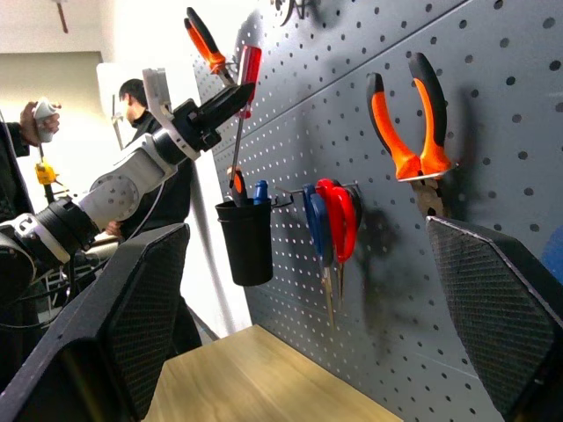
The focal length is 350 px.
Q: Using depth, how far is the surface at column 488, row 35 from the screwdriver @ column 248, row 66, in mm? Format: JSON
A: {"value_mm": 261}
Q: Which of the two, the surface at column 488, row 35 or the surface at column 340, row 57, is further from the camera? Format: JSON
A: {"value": "surface at column 340, row 57"}
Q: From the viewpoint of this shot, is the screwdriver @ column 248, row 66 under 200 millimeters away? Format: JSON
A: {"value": false}
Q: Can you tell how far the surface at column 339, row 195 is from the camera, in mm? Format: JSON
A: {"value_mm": 342}
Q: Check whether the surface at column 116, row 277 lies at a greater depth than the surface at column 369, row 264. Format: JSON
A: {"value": false}
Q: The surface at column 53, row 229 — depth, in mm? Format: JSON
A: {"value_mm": 371}
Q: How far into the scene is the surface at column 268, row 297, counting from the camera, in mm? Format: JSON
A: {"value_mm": 690}
